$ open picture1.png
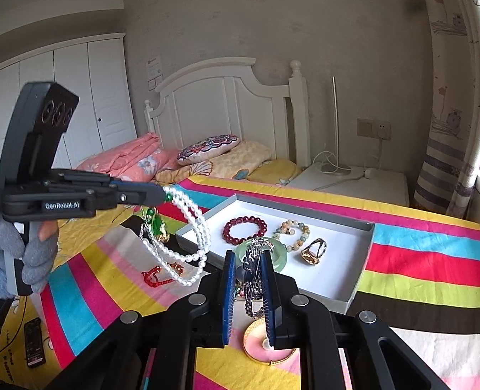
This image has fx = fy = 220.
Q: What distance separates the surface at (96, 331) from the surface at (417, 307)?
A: 42.5 centimeters
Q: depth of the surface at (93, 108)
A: 179.3 centimeters
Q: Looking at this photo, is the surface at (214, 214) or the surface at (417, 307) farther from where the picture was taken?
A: the surface at (214, 214)
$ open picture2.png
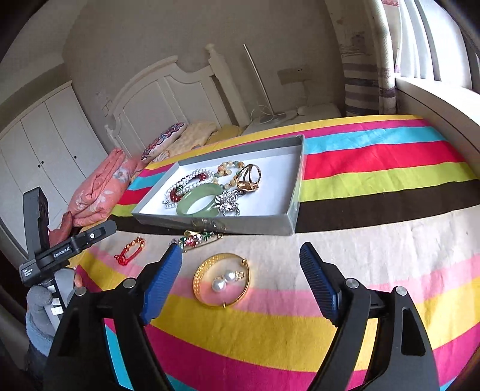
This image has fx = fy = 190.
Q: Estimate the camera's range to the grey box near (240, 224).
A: 19.5 centimeters
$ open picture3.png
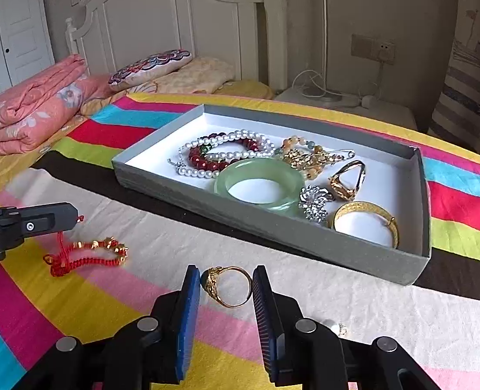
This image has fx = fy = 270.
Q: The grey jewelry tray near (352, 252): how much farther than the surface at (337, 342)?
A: 10.0 centimeters
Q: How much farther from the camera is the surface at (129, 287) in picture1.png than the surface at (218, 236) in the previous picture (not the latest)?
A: 7.2 centimeters
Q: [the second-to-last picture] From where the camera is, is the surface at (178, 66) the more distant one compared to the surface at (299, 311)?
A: yes
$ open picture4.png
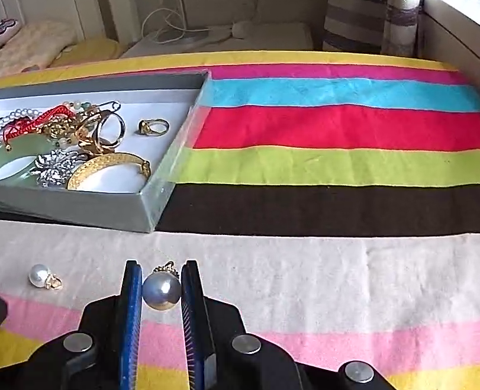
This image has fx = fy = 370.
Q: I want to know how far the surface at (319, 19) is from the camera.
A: 100.3 centimeters
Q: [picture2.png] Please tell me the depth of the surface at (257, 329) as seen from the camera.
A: 12.2 centimeters
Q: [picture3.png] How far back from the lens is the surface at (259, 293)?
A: 9.6 centimeters
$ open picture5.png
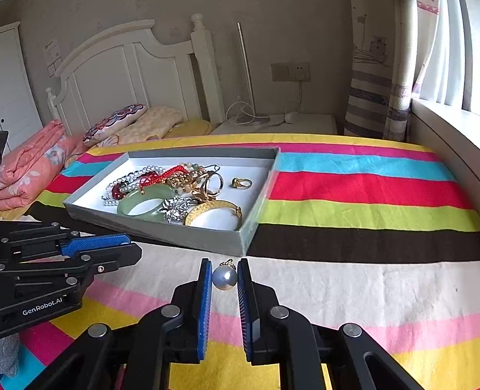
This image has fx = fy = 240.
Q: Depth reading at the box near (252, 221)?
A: 21.7 centimeters
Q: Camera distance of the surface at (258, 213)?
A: 23.2 centimeters
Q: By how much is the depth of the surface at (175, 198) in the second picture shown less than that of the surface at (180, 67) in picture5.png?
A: 72.8 centimeters
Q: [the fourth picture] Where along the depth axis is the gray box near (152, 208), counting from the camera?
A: 20.6 centimeters
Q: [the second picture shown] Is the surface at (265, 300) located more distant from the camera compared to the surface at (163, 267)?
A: yes
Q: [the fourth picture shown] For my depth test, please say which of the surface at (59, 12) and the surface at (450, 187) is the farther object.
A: the surface at (59, 12)
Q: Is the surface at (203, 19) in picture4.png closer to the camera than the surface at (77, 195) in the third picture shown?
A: no
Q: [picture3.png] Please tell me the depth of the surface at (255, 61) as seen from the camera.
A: 104.8 centimeters
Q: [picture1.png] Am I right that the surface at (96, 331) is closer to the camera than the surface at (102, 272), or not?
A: yes
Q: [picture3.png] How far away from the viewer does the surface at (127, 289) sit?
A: 17.0 centimeters
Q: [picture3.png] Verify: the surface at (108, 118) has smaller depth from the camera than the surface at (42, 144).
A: yes
